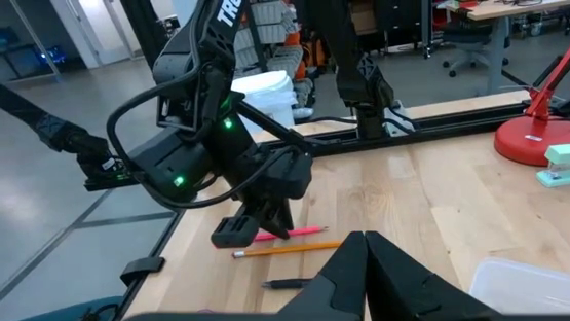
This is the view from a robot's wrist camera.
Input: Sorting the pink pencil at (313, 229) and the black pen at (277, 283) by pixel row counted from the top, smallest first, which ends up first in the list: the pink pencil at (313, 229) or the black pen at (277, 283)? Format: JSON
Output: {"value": "the pink pencil"}
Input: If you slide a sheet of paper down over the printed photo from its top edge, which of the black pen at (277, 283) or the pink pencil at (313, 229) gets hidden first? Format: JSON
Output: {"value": "the pink pencil"}
